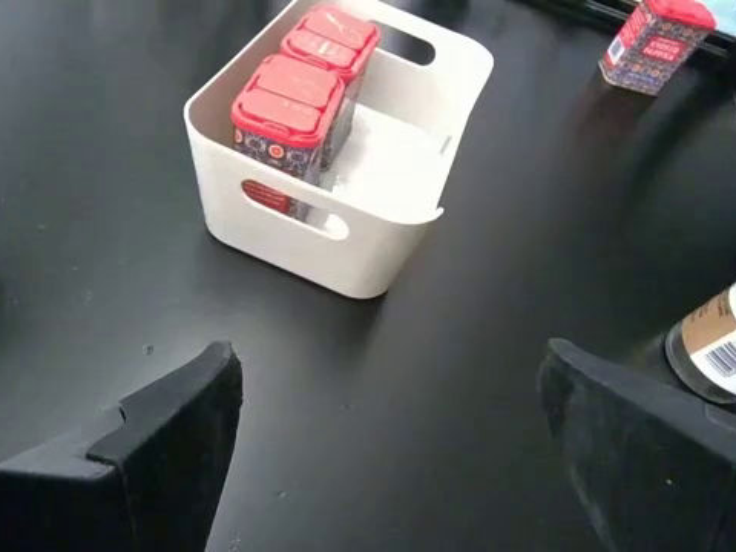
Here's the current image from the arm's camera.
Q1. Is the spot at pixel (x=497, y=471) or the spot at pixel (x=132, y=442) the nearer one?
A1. The spot at pixel (x=132, y=442).

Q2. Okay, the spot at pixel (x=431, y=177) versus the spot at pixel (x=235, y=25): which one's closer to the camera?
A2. The spot at pixel (x=431, y=177).

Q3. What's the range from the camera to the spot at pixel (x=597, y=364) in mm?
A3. Approx. 91 millimetres.

